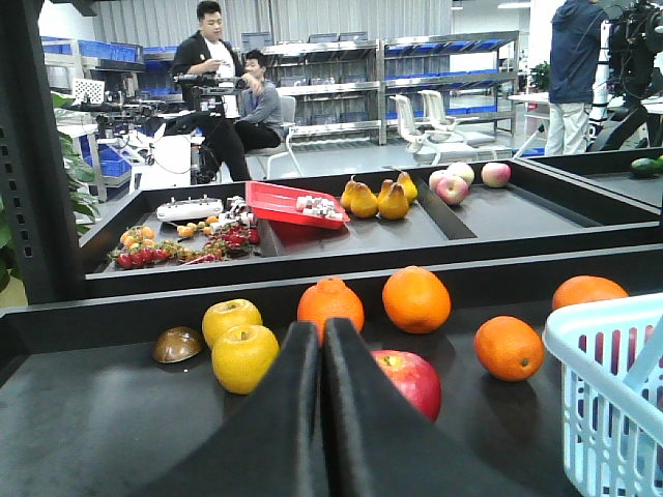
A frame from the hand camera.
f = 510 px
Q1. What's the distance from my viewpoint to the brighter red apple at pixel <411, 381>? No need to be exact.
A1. 50 centimeters

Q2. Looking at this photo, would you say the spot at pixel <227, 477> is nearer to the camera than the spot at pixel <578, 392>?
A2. yes

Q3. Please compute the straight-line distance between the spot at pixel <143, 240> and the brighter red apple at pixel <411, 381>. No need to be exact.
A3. 83 centimeters

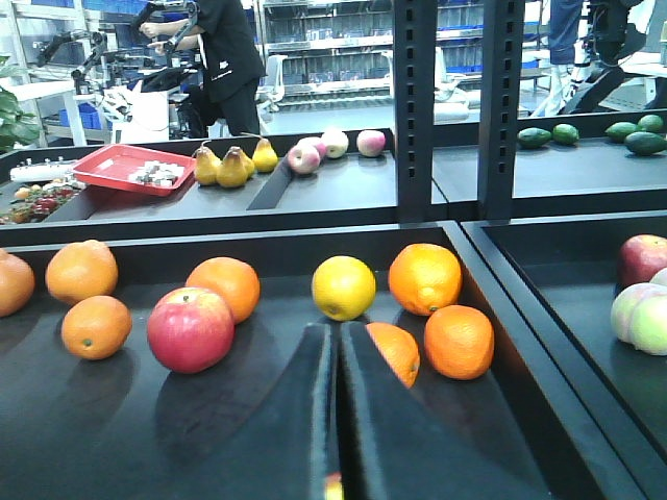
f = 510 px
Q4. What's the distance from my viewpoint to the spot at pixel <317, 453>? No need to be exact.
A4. 7 centimeters

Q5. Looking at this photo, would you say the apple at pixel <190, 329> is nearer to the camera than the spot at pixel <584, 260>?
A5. yes

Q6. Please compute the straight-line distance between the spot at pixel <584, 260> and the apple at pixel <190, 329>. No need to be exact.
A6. 58 centimeters

